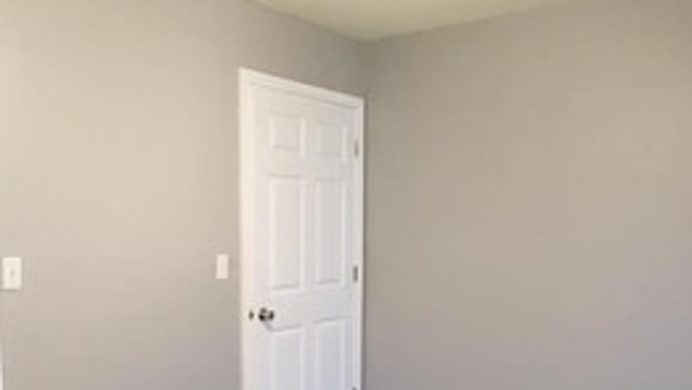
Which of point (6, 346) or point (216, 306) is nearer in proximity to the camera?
point (6, 346)

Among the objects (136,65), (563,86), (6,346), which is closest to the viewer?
(6,346)

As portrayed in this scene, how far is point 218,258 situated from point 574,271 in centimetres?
176

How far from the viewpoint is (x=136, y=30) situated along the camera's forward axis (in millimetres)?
2991

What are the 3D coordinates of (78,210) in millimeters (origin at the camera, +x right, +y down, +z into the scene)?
(-1042, 67, 2705)

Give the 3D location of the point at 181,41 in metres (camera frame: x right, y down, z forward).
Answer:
(-0.73, -0.66, 3.19)

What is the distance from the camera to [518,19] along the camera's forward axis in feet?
12.5

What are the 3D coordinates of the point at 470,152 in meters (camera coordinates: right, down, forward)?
(0.65, -0.21, 3.96)

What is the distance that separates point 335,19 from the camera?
3.91 meters

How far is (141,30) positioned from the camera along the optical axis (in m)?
3.01

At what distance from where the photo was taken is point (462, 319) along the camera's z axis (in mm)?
3951

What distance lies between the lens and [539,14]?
3765 mm

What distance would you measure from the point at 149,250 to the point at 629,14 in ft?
7.98

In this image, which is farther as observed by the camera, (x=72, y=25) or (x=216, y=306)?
(x=216, y=306)

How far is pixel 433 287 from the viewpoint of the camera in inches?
160

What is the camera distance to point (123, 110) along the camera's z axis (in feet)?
9.55

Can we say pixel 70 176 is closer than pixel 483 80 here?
Yes

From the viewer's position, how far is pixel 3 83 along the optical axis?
2481 millimetres

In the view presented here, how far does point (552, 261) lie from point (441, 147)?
88 centimetres

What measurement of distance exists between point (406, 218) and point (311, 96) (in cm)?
89

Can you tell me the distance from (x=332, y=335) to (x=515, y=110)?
62.1 inches

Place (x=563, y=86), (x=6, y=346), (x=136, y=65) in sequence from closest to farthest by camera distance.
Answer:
(x=6, y=346)
(x=136, y=65)
(x=563, y=86)

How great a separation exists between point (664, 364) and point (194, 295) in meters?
2.21
